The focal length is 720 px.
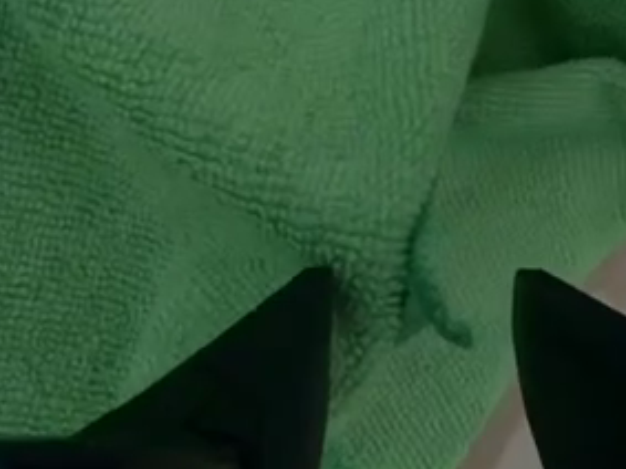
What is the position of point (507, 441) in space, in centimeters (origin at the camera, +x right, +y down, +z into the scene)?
(5.1, 5.4, 18.7)

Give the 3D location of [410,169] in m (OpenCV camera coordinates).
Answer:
(0.016, -0.011, 0.116)

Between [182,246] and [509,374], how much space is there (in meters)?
0.08

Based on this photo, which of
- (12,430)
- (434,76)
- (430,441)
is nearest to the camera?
(434,76)

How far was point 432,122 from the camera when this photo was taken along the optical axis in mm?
117

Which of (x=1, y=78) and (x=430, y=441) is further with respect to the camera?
(x=430, y=441)

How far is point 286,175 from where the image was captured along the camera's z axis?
11.6 cm

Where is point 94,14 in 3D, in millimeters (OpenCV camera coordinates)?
(-36, -36, 119)

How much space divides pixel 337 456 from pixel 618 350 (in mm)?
92

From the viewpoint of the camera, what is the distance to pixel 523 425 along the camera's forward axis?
7.43 inches

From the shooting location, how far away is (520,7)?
6.10 inches

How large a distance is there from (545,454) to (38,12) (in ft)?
0.34

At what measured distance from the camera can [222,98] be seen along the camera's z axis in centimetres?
11.8

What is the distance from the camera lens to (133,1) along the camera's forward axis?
121mm

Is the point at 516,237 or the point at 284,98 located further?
the point at 516,237

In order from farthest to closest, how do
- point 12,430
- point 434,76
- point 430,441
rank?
point 430,441 → point 12,430 → point 434,76

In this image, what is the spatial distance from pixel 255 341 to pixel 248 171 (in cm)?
4.2

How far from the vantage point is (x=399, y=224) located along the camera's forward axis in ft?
0.38

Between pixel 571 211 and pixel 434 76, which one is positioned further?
pixel 571 211

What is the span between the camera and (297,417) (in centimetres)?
8.0

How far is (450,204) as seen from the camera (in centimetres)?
15.5

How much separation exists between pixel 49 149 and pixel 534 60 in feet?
0.34

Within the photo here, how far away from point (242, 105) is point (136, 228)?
0.04 metres
